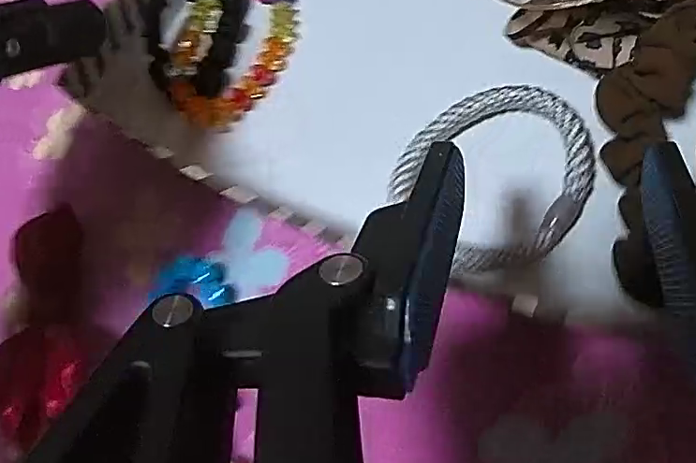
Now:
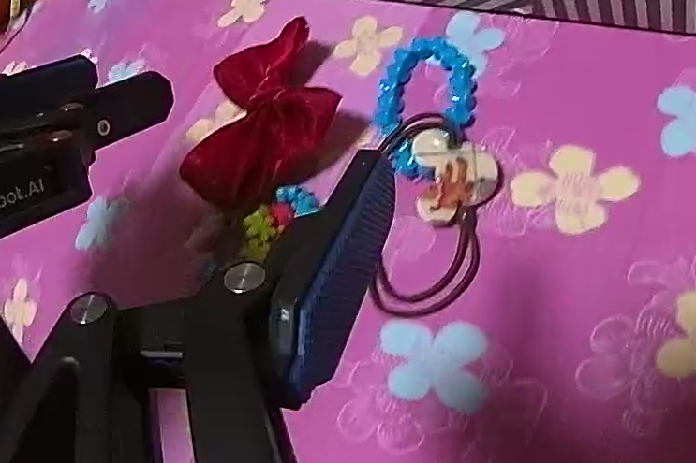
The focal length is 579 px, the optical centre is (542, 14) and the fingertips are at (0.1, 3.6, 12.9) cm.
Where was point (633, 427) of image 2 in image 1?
out of view
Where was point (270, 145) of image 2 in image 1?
[41, 385]
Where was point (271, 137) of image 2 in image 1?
[42, 373]
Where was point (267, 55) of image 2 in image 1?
[45, 242]
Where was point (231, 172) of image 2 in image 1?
[13, 407]
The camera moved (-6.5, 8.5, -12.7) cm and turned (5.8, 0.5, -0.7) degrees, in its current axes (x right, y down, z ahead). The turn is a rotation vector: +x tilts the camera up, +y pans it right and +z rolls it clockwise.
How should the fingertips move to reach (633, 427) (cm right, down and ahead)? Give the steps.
Match in image 1: out of view, so can't triangulate
Estimated depth: about 14.4 cm
Right of the camera: about 2.8 cm
Down from the camera: about 12.8 cm
Offset = (right, down, depth) - fingertips = (2.8, 12.8, 14.4) - (0.1, 3.6, 12.9) = (2.7, 9.2, 1.5) cm
Is that point where the fingertips would close? no
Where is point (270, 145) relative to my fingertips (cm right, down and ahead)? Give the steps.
Match in image 1: (41, 385)
Lens distortion: too large to triangulate
Estimated depth: about 22.6 cm
Right of the camera: about -11.8 cm
Down from the camera: about 5.7 cm
Offset = (right, down, depth) - fingertips = (-11.8, 5.7, 22.6) - (0.1, 3.6, 12.9) = (-11.9, 2.1, 9.7) cm
Is that point where the fingertips would close? no
